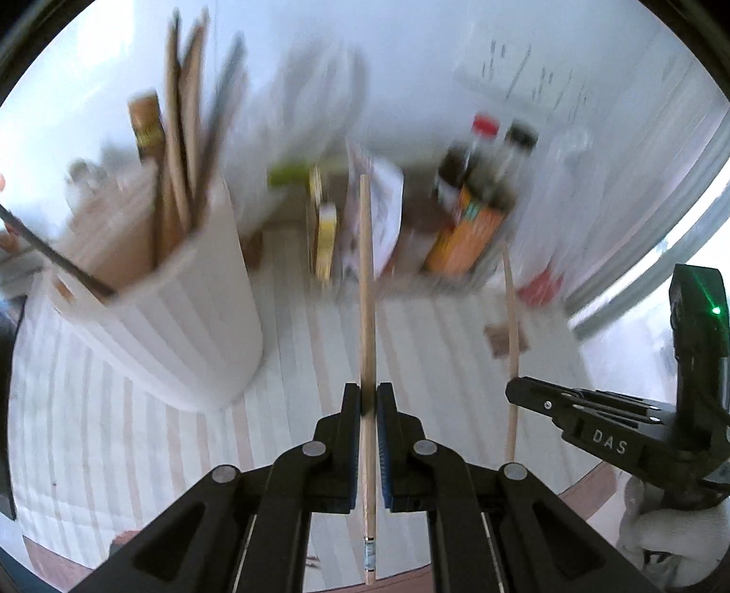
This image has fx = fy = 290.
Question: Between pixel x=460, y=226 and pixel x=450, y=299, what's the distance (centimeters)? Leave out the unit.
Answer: 14.6

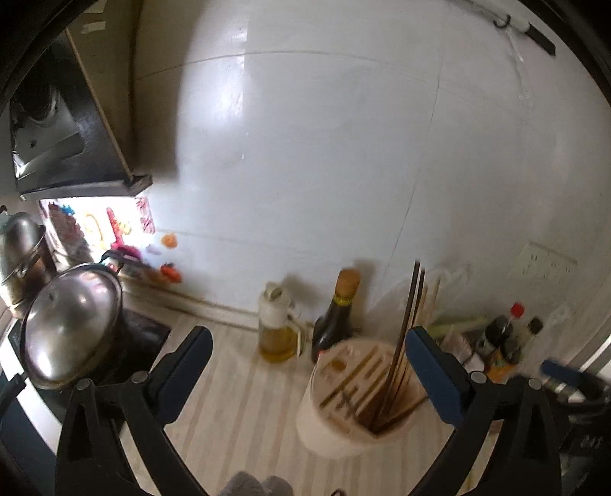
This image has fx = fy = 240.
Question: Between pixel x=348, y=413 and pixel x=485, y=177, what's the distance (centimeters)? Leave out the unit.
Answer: 35.5

